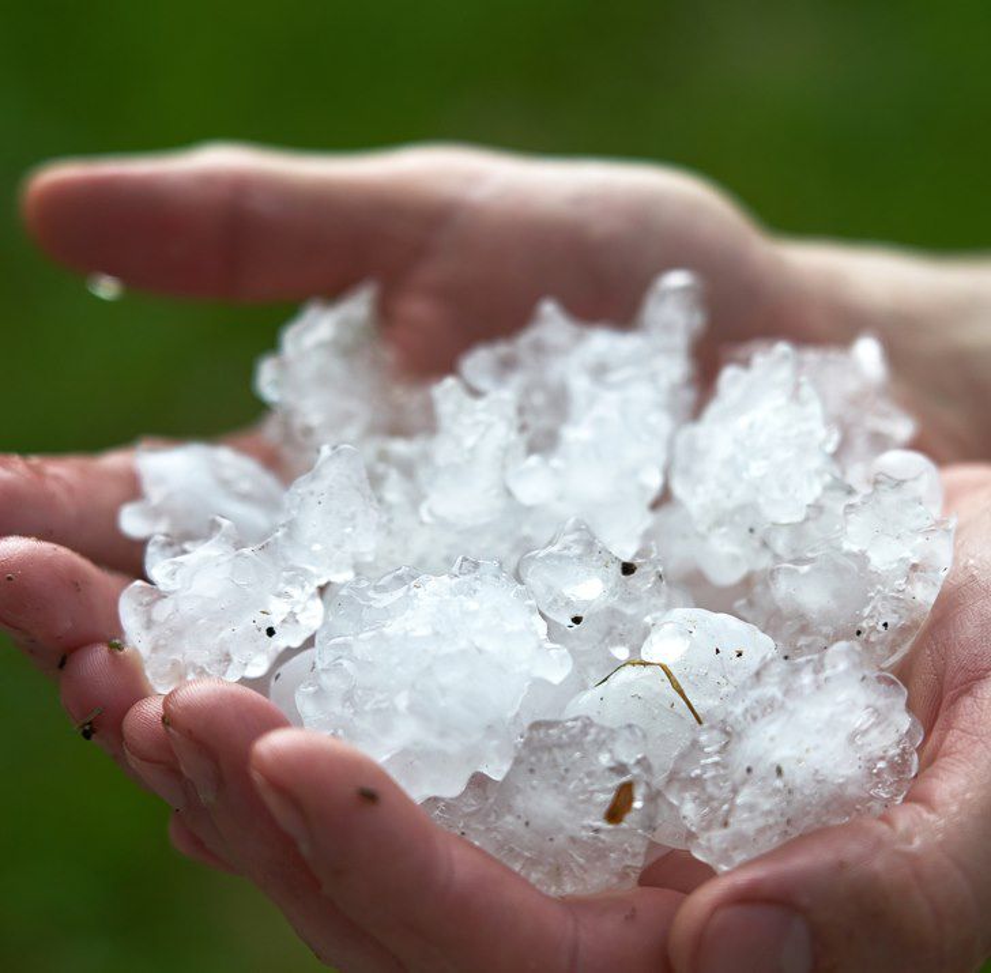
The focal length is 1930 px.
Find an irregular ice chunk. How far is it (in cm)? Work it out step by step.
Location: (436, 678)
Edge pixels: (332, 732), (539, 618)
Apparent size = √((539 − 332)² + (732 − 618)²) = 236 px
Real size ≈ 3.5 cm
Depth = focal length × real size ÷ apparent size = 1930 × 3.5 ÷ 236 = 28.6 cm
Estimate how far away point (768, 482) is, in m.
0.339
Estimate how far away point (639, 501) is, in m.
0.346
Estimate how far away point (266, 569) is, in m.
0.313
